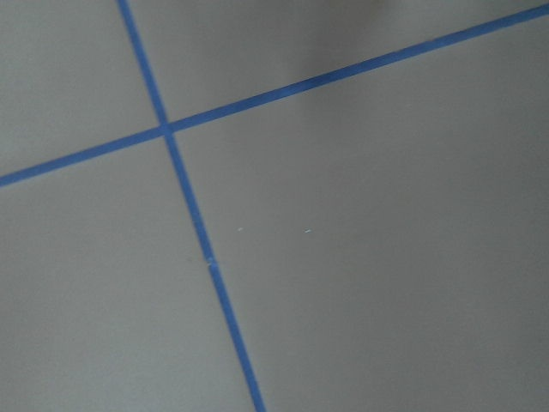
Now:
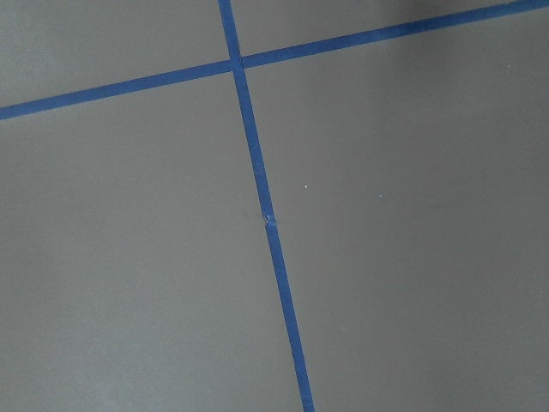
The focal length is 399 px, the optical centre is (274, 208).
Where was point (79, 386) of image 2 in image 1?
out of view
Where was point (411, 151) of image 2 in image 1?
[329, 188]
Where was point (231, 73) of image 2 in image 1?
[162, 138]
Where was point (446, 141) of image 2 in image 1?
[359, 175]
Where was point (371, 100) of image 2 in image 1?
[288, 148]
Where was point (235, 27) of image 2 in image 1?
[162, 98]
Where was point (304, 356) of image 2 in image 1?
[256, 382]
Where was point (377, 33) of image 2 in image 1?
[286, 89]
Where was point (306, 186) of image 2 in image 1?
[240, 229]
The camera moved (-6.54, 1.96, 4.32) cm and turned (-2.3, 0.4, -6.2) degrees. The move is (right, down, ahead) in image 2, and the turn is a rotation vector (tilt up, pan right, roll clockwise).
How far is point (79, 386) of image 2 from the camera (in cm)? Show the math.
In image 1: out of view, so can't triangulate
Depth by eye ≈ 36.5 cm
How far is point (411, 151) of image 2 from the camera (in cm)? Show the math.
In image 1: (329, 188)
Lens distortion: small
With the camera's turn undone = (329, 188) rotated by (2.3, -0.4, 6.2) degrees = (329, 178)
Disparity in x = 329 − 411 = -82 px
Pixels from centre = 329 − 274 = 55 px
Depth = (focal length × move right − pixels from centre × move ahead) / disparity = (399 × (-6.54) − 55 × 4.32) / (-82) = (-2609.46 − 237.6) / (-82) = -2847.06 / (-82) = 34.7 cm
